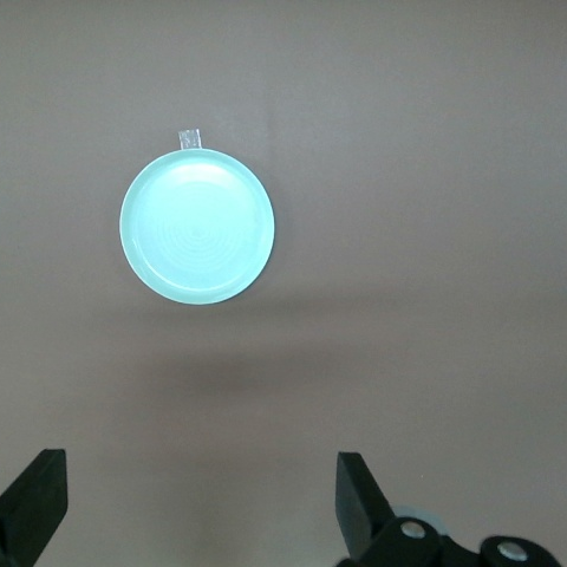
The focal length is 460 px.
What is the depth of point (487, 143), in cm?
53.3
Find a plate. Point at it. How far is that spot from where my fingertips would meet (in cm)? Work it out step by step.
Where the fingertips would meet: at (202, 461), depth ≈ 16.4 cm
Plate: at (197, 221), depth ≈ 55.9 cm
Ahead = object depth − fingertip depth = 55.9 − 16.4 = 39.5 cm
Right of the fingertips ≈ -3.1 cm
Down from the fingertips ≈ -14.4 cm
Total distance = √(ahead² + right² + down²) = √(39.5² + (-3.1)² + (-14.4)²) = 42.2 cm
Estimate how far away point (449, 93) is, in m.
0.524
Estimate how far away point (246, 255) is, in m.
0.564
